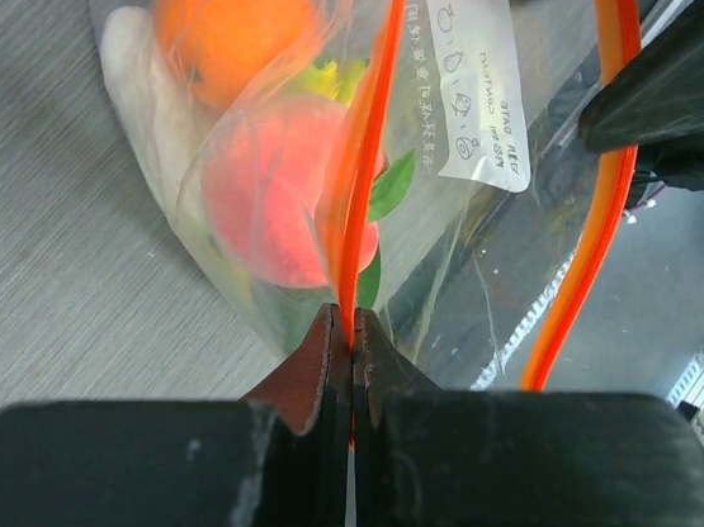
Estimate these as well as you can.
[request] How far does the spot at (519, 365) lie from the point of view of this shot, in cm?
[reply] 53.2 cm
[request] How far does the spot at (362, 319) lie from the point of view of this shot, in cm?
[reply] 12.8 cm
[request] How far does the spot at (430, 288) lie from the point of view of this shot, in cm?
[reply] 44.7 cm
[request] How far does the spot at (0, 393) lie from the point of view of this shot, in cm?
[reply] 30.3 cm
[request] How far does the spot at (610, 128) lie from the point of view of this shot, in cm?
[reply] 12.0 cm
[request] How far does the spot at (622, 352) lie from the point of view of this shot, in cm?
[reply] 62.3 cm
